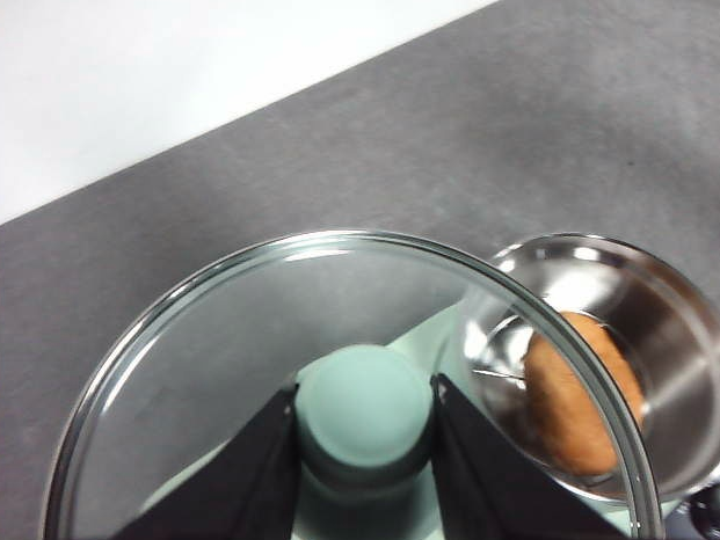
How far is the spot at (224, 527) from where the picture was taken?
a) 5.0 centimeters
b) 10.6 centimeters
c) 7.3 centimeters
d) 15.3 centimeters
c

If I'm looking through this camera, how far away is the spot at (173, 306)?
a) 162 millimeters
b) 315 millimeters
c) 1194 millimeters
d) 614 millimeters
a

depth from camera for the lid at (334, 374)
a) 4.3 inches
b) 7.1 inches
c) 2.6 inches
a

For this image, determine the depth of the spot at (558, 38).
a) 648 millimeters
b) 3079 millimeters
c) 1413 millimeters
a

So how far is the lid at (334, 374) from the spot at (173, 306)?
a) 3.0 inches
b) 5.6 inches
a

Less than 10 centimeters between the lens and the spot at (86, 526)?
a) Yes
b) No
b

